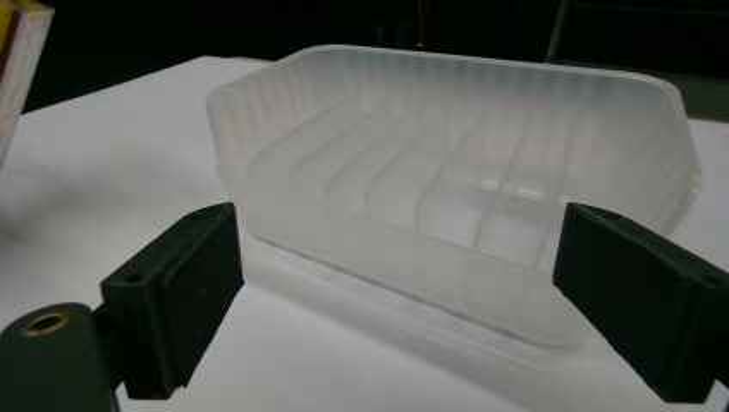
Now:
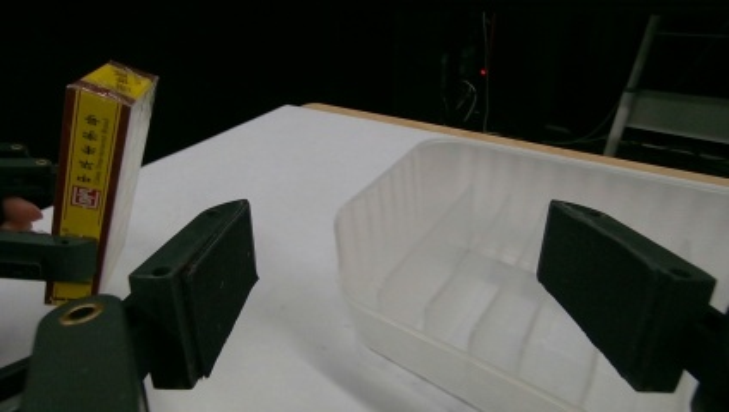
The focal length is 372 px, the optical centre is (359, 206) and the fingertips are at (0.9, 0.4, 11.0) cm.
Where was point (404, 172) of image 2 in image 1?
[288, 73]
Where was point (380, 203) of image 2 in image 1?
[261, 95]
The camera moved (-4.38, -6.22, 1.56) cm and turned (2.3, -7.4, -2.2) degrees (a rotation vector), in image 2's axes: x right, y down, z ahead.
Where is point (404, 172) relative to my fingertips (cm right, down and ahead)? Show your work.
Same point in image 1: (288, 73)
Lens distortion: small
Without the rotation = (288, 73) rotated by (-2.3, 7.4, 2.2) degrees = (342, 90)
Disparity in y = 90 - 172 = -82 px
Pixels from centre = 90 - 206 = -116 px
Depth = (focal length * move down - pixels from centre * move ahead) / disparity = (372 * (-6.22) - (-116) * 1.56) / (-82) = (-2313.84 - (-180.96)) / (-82) = -2132.88 / (-82) = 26.0 cm
Right of the camera = (x - centre x) * depth / focal length = (404 - 359) * 26.0 / 372 = 3.1 cm
Down from the camera = (y - centre y) * depth / focal length = (172 - 206) * 26.0 / 372 = -2.4 cm
Offset = (right, down, depth) - fingertips = (3.1, -2.4, 26.0) - (0.9, 0.4, 11.0) = (2.2, -2.8, 15.0) cm
Between the fingers? no
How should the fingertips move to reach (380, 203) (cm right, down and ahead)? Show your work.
Same point in image 1: (261, 95)
Lens distortion: small
Without the rotation = (261, 95) rotated by (-2.3, 7.4, 2.2) degrees = (316, 111)
Disparity in y = 111 - 203 = -92 px
Pixels from centre = 111 - 206 = -95 px
Depth = (focal length * move down - pixels from centre * move ahead) / disparity = (372 * (-6.22) - (-95) * 1.56) / (-92) = (-2313.84 - (-148.2)) / (-92) = -2165.64 / (-92) = 23.5 cm
Right of the camera = (x - centre x) * depth / focal length = (380 - 359) * 23.5 / 372 = 1.3 cm
Down from the camera = (y - centre y) * depth / focal length = (203 - 206) * 23.5 / 372 = -0.2 cm
Offset = (right, down, depth) - fingertips = (1.3, -0.2, 23.5) - (0.9, 0.4, 11.0) = (0.4, -0.6, 12.5) cm
Between the fingers? no
